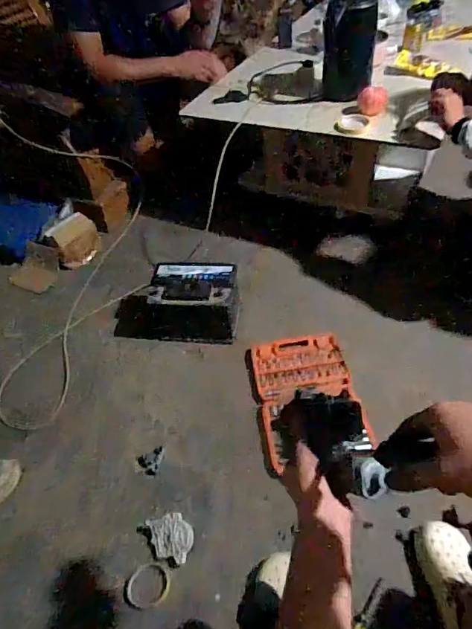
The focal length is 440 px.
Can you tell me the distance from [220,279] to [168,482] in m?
0.546

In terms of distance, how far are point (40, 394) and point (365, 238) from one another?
1244mm

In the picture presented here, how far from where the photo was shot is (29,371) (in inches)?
53.05

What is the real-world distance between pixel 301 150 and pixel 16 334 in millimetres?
1160

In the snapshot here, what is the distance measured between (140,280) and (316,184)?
779 millimetres

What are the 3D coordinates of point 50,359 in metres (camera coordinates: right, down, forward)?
(-0.568, 0.138, 1.360)

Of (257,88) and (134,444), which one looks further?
(257,88)

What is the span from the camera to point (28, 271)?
5.329 feet

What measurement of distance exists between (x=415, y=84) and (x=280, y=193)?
1.880 feet

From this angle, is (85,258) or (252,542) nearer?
(252,542)

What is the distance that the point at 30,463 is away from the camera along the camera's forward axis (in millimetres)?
1153

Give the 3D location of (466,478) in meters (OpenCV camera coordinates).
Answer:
(0.156, 0.111, 0.301)

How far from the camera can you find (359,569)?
925mm

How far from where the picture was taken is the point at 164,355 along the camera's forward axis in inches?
52.87

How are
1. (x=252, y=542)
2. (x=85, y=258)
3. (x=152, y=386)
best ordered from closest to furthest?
(x=252, y=542), (x=152, y=386), (x=85, y=258)

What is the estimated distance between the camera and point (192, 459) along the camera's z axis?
1122 millimetres

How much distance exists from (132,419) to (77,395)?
210 mm

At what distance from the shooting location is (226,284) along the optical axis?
1241mm

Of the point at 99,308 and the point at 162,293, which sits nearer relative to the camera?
the point at 162,293

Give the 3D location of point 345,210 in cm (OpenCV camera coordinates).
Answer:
(40.1, -38.4, 163.5)

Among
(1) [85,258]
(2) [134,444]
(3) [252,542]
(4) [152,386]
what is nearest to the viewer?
(3) [252,542]

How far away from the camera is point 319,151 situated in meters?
1.527

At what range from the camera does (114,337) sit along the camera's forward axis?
4.606ft
